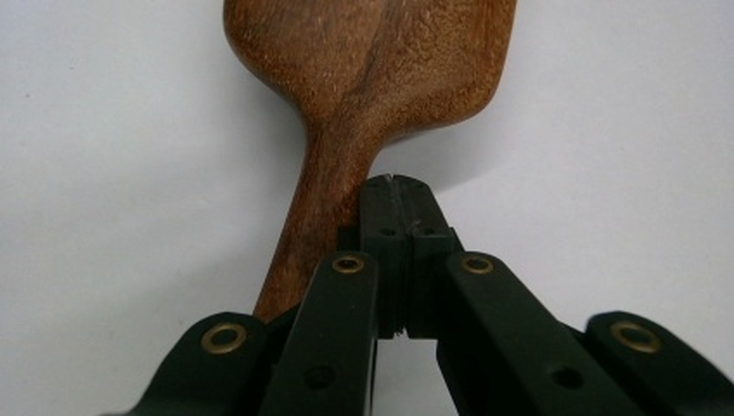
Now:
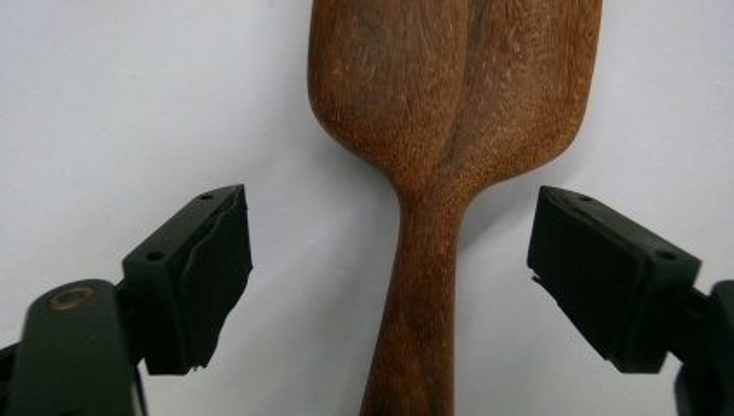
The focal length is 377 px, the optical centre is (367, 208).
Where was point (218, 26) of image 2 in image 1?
out of view
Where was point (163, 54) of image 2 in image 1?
out of view
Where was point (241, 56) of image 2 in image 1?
out of view
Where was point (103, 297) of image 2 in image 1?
on the gripper
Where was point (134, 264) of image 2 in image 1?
on the gripper
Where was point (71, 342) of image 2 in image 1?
on the gripper
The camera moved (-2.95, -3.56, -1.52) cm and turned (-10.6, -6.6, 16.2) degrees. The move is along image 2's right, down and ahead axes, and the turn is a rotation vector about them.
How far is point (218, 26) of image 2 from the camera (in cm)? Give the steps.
Same point in image 1: out of view, so can't triangulate
Depth by eye ≈ 14.5 cm
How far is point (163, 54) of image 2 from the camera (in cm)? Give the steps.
Same point in image 1: out of view, so can't triangulate
Depth by eye ≈ 14.4 cm
